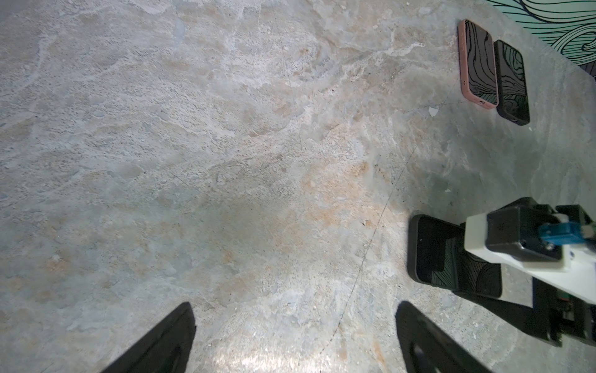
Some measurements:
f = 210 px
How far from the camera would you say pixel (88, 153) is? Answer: 6.5 in
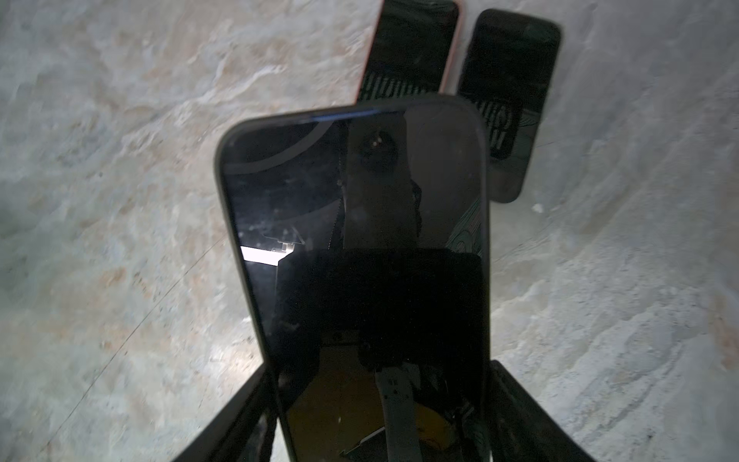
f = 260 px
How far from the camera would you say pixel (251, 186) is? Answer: 3.0 in
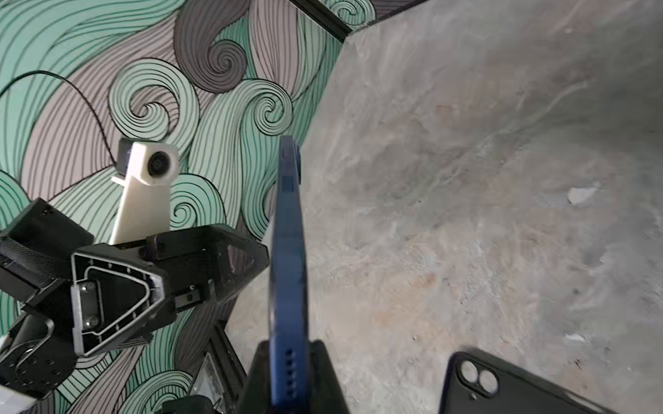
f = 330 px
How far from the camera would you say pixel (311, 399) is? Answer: 2.8 in
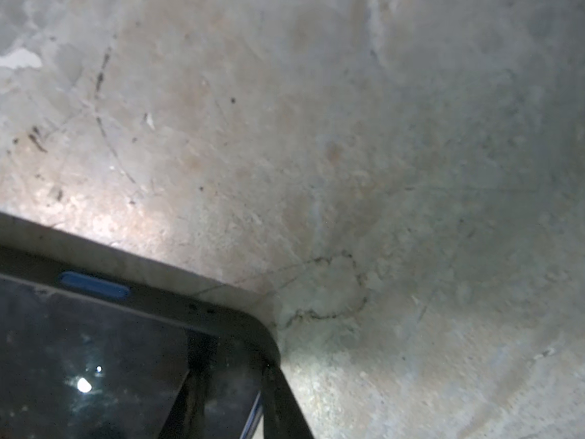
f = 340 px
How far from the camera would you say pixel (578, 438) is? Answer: 5.1 in
